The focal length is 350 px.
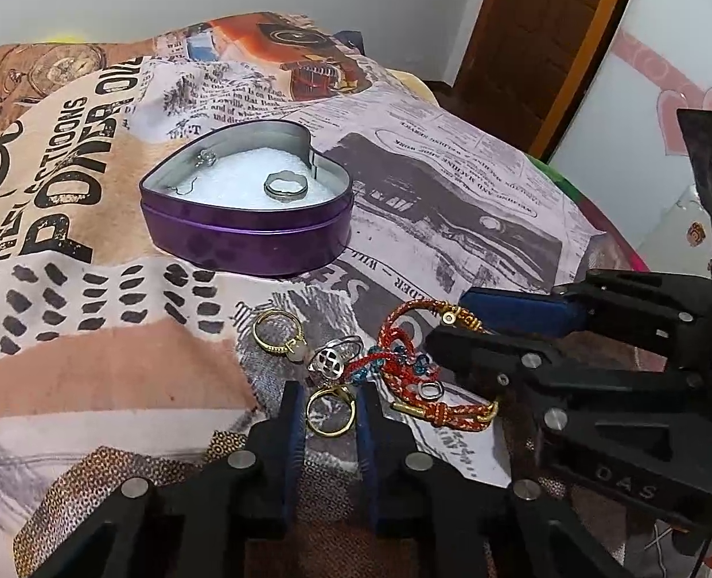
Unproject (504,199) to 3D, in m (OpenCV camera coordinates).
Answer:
(0.105, -0.064, 0.229)

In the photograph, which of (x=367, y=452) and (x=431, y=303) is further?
(x=431, y=303)

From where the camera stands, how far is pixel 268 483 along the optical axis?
0.07 metres

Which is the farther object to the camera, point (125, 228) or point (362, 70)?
point (362, 70)

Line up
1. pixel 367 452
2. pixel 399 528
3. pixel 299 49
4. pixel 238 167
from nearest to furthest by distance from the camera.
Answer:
pixel 399 528 < pixel 367 452 < pixel 238 167 < pixel 299 49

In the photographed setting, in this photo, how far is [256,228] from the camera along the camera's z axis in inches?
5.35

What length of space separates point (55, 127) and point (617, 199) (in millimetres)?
1272

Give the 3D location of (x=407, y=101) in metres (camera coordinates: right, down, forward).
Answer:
(0.054, -0.189, 0.317)

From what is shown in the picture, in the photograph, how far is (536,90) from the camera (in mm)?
1476

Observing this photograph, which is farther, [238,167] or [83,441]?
[238,167]

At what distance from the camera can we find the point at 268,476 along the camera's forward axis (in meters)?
0.07

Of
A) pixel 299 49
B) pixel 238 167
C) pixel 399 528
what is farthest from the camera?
pixel 299 49

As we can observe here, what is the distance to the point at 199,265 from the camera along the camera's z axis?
155 mm

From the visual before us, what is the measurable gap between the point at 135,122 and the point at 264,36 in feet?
1.54

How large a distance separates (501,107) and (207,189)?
2.05 metres

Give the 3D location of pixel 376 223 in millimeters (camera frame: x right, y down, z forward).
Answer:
(11, -35, 185)

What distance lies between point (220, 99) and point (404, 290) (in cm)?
21.9

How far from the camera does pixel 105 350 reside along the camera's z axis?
0.316 feet

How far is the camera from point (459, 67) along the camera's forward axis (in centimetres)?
181.4

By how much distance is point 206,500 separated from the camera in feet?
0.19

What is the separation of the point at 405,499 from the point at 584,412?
0.06m

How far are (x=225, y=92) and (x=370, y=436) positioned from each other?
0.29m

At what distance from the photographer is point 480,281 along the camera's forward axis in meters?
0.17
